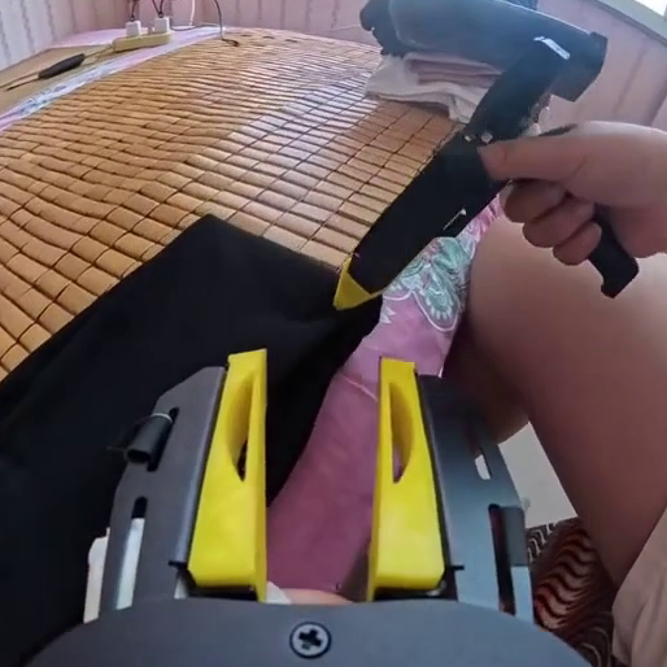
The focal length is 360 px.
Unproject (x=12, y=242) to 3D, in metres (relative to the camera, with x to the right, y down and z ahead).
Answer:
(-0.486, -0.147, 0.416)

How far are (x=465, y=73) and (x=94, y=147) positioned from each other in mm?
829

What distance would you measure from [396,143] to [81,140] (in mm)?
651

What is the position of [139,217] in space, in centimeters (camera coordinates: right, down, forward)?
(-26.5, -16.3, 44.8)

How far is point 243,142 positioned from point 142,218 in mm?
253

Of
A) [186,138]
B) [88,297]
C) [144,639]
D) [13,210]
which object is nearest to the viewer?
[144,639]

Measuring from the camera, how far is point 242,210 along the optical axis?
1.528 feet

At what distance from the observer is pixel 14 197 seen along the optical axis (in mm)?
482

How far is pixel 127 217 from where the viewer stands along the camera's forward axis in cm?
44.8

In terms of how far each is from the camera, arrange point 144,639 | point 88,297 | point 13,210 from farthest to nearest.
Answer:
point 13,210 → point 88,297 → point 144,639

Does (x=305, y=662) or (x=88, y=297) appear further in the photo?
(x=88, y=297)

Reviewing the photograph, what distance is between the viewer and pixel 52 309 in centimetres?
34.7

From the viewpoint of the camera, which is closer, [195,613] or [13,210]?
[195,613]

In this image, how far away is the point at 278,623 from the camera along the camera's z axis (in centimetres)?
4.5

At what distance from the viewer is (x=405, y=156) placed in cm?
60.5

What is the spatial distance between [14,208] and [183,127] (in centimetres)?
35.3

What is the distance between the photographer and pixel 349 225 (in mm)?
464

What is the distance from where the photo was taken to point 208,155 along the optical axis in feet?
1.83

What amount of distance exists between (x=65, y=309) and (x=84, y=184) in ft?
0.95

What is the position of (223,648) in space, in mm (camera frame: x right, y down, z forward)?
(-16, 47, 41)

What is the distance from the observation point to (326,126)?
0.66 meters

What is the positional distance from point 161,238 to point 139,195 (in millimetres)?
126

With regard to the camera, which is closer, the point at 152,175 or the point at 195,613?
the point at 195,613
